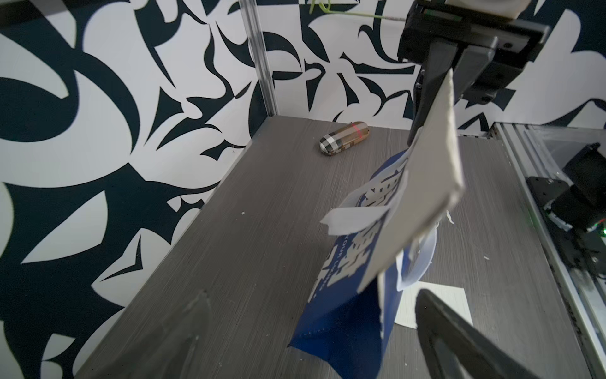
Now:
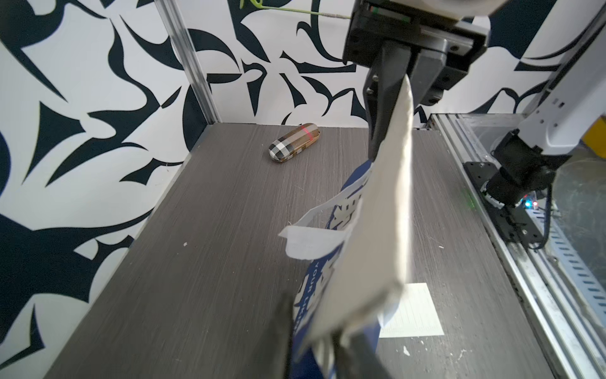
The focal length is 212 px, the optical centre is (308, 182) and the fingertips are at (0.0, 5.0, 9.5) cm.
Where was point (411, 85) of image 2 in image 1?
[453, 76]
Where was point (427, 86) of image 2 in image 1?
[471, 78]
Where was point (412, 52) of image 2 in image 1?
[459, 48]
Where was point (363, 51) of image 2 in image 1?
[415, 49]
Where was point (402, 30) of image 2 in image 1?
[452, 28]
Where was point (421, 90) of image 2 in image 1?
[463, 82]
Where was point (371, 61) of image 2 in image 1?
[422, 58]
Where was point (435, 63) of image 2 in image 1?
[481, 58]
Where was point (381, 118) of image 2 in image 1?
[423, 102]
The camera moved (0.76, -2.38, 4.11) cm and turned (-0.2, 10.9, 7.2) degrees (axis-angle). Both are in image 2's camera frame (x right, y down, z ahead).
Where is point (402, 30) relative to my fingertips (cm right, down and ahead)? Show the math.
Match in image 1: (452, 28)
Lens distortion: small, but non-square pixels can throw off triangulation
Estimated depth ≈ 14.9 cm
Right of the camera ≈ 6.6 cm
Down from the camera ≈ -10.0 cm
Offset = (right, down, depth) − fingertips = (6.6, -10.0, 14.9) − (0.0, 5.0, 9.5) = (6.6, -15.0, 5.4) cm
Is that point where the fingertips would close? no
